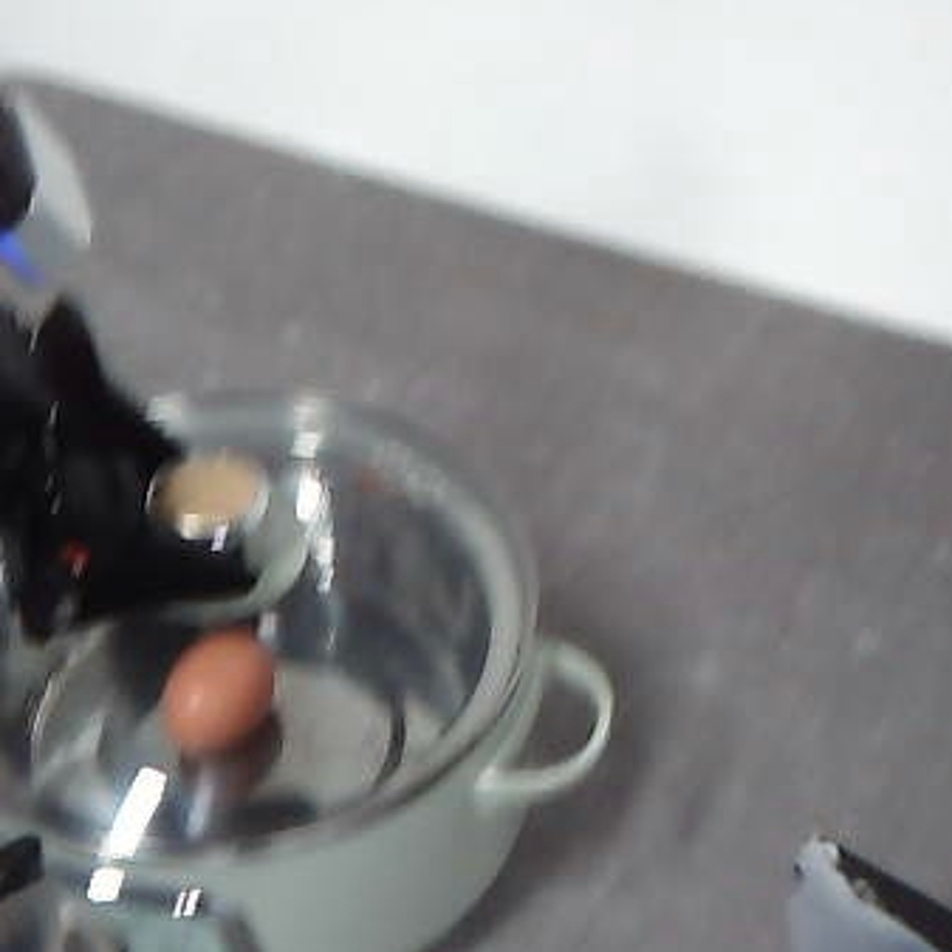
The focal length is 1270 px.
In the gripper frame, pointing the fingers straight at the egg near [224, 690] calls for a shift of 8.5 cm to the left and 14.7 cm down.
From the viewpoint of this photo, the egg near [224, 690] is 53.3 cm away.
